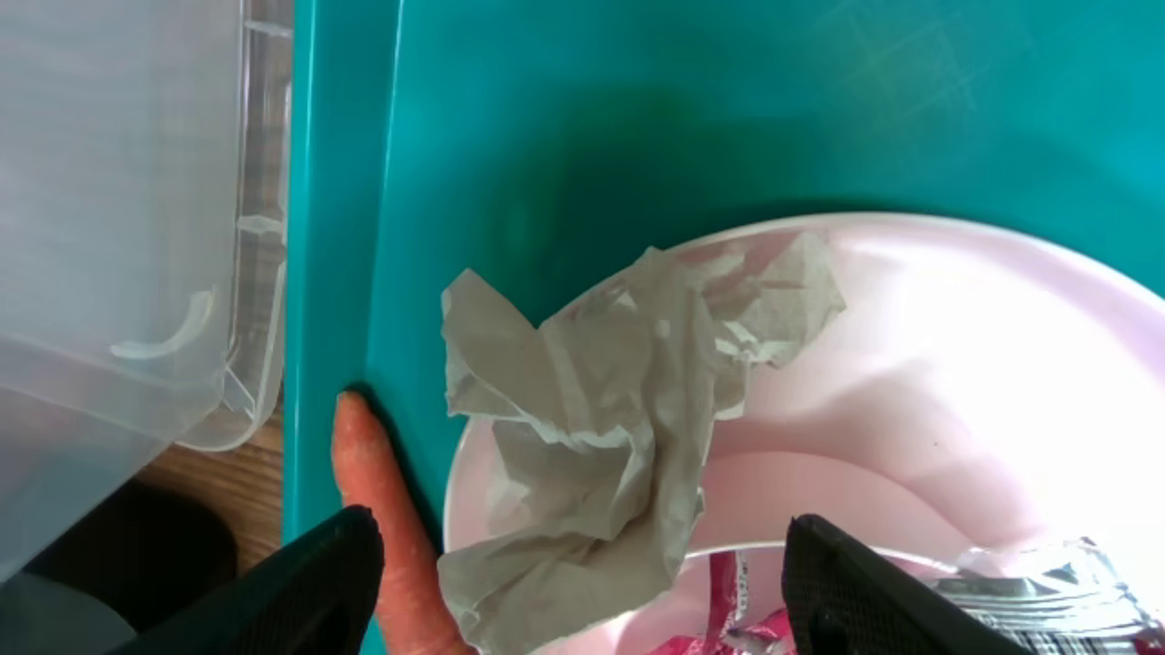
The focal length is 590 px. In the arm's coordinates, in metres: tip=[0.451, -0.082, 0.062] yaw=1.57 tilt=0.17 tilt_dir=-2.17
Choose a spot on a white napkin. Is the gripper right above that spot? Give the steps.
White napkin: pixel (605, 388)
Spot straight below the gripper: (580, 529)
Offset right in the picture ≈ 0.003 m
Offset up in the picture ≈ 0.022 m
Picture right, in the arm's axes = (cos(yaw), sin(yaw)) = (cos(1.57), sin(1.57)) = (0.001, 1.000)
Picture up, in the arm's axes = (-sin(yaw), cos(yaw)) = (-1.000, 0.001)
Move = offset right * picture right + offset up * picture up = 0.003 * (0.001, 1.000) + 0.022 * (-1.000, 0.001) = (-0.022, 0.003) m
Target = tip + move = (0.451, -0.082) + (-0.022, 0.003) = (0.429, -0.079) m
Distance to move = sqrt((-0.022)^2 + 0.003^2) = 0.022 m
Lined up (within 0.02 m)? 0.022 >= 0.02, so no
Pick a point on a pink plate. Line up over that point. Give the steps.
Pink plate: pixel (956, 428)
Spot straight below the gripper: (580, 529)
Offset right in the picture ≈ 0.079 m
Offset up in the picture ≈ -0.002 m
Picture right, in the arm's axes = (cos(yaw), sin(yaw)) = (cos(1.57), sin(1.57)) = (0.001, 1.000)
Picture up, in the arm's axes = (-sin(yaw), cos(yaw)) = (-1.000, 0.001)
Move = offset right * picture right + offset up * picture up = 0.079 * (0.001, 1.000) + (-0.002) * (-1.000, 0.001) = (0.002, 0.079) m
Target = tip + move = (0.451, -0.082) + (0.002, 0.079) = (0.453, -0.003) m
Distance to move = sqrt(0.002^2 + 0.079^2) = 0.079 m
Lined up before moving (within 0.02 m)? 0.079 >= 0.02, so no
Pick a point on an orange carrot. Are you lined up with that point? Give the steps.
Orange carrot: pixel (419, 628)
Spot straight below the gripper: (580, 529)
Offset right in the picture ≈ -0.053 m
Offset up in the picture ≈ -0.077 m
Picture right, in the arm's axes = (cos(yaw), sin(yaw)) = (cos(1.57), sin(1.57)) = (0.001, 1.000)
Picture up, in the arm's axes = (-sin(yaw), cos(yaw)) = (-1.000, 0.001)
Move = offset right * picture right + offset up * picture up = -0.053 * (0.001, 1.000) + (-0.077) * (-1.000, 0.001) = (0.077, -0.053) m
Target = tip + move = (0.451, -0.082) + (0.077, -0.053) = (0.528, -0.135) m
Distance to move = sqrt(0.077^2 + (-0.053)^2) = 0.093 m
Lined up (within 0.02 m)? 0.093 >= 0.02, so no
